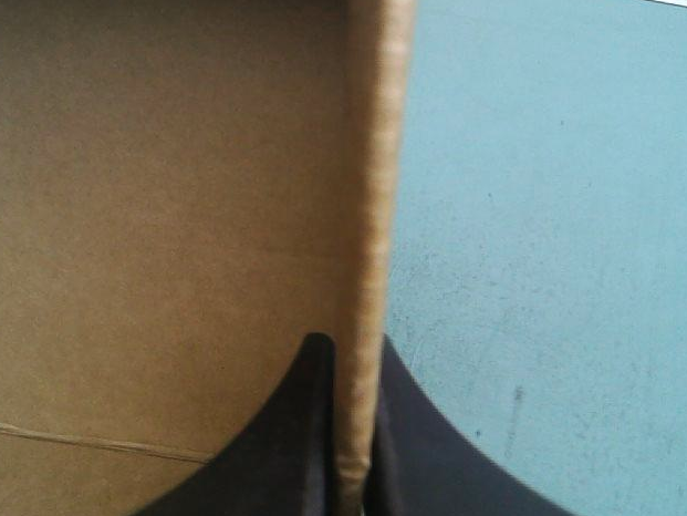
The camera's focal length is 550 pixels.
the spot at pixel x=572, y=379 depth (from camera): 381 mm
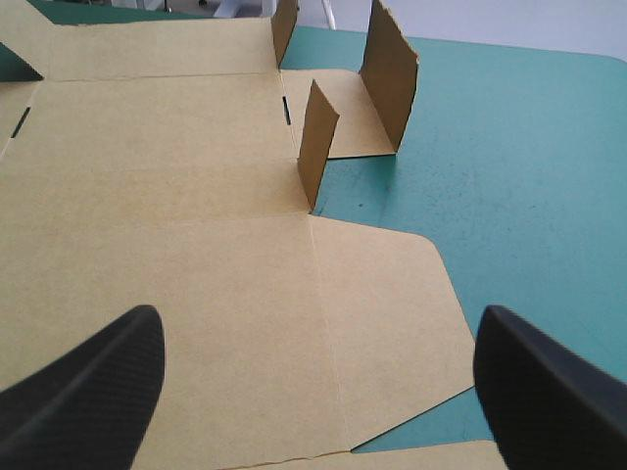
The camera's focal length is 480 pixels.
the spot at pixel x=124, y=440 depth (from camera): 101 mm
